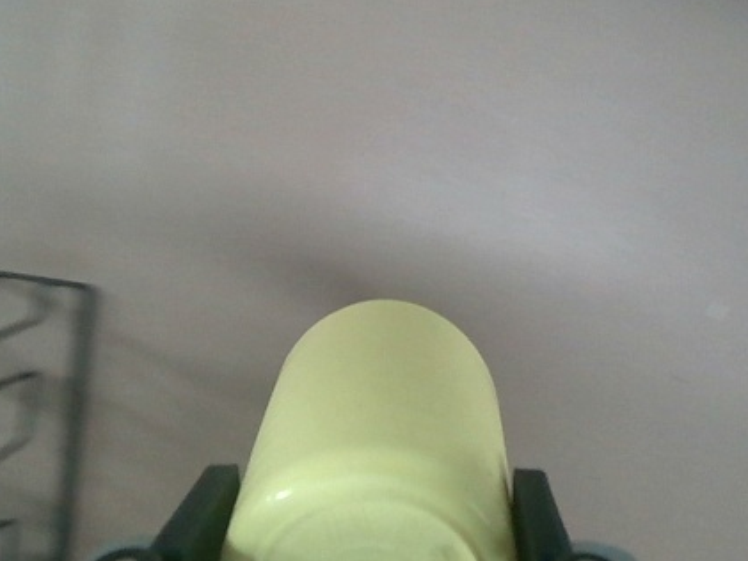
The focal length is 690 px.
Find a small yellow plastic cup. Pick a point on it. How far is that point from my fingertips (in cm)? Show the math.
Where the fingertips would meet: at (380, 501), depth ≈ 16.4 cm
Small yellow plastic cup: at (372, 551), depth ≈ 12.6 cm
Ahead = object depth - fingertip depth = 12.6 - 16.4 = -3.8 cm
Right of the fingertips ≈ 0.1 cm
Down from the fingertips ≈ -0.5 cm
Distance = √(ahead² + right² + down²) = √((-3.8)² + 0.1² + (-0.5)²) = 3.8 cm
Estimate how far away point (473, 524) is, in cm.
12.6
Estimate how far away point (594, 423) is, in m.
0.39
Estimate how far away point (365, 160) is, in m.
0.39
